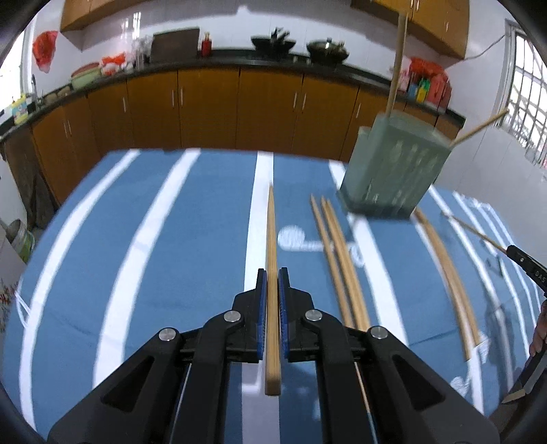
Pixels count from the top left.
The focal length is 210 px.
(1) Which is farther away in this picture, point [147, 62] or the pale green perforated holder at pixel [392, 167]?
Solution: point [147, 62]
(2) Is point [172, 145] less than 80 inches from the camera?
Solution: Yep.
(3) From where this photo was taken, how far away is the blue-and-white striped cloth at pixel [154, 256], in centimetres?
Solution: 19
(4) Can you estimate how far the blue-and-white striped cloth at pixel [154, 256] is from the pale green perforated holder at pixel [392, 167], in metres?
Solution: 0.30
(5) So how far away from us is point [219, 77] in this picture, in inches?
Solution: 40
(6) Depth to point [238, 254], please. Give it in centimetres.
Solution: 21
